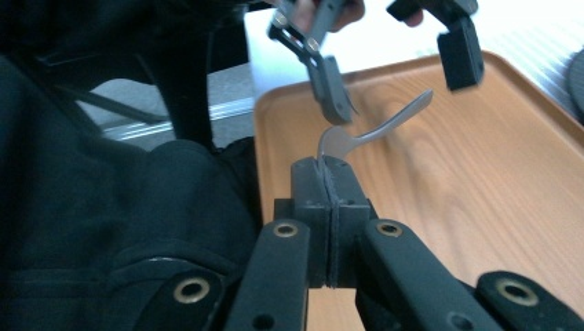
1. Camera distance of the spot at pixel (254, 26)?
I'd estimate 0.440 m.
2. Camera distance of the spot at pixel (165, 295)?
I'd estimate 0.056 m.
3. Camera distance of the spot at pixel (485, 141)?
I'd estimate 0.255 m.
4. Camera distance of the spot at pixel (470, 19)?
I'd estimate 0.188 m.
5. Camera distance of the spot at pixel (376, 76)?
I'd estimate 0.329 m.
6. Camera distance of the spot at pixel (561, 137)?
I'd estimate 0.245 m.
